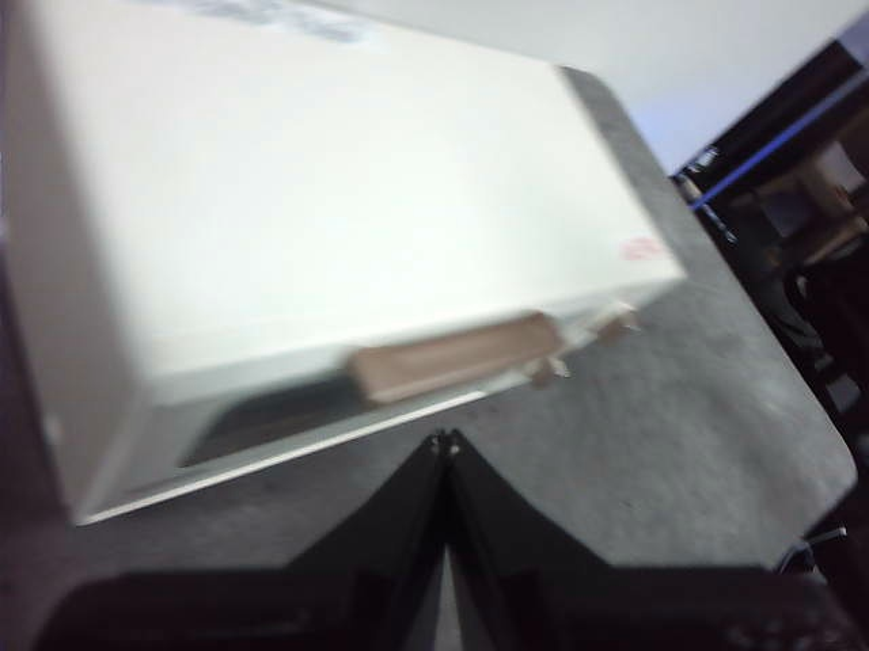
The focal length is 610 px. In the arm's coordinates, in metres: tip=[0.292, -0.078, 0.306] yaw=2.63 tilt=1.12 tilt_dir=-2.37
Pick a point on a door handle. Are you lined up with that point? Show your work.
Door handle: pixel (452, 358)
Going straight down, the gripper lands at: (296, 594)
Offset right in the image ~ 0.059 m
Offset up in the image ~ 0.111 m
Image right, in the arm's axes = (cos(yaw), sin(yaw)) = (cos(2.63), sin(2.63)) = (-0.872, 0.490)
Image up, in the arm's axes = (-sin(yaw), cos(yaw)) = (-0.490, -0.872)
Move = offset right * image right + offset up * image up = 0.059 * (-0.872, 0.490) + 0.111 * (-0.490, -0.872) = (-0.106, -0.068) m
New position = tip + move = (0.292, -0.078) + (-0.106, -0.068) = (0.186, -0.146) m
Length of the move = sqrt((-0.106)**2 + (-0.068)**2) = 0.126 m
Lined up (within 0.02 m)? 0.126 >= 0.02, so no
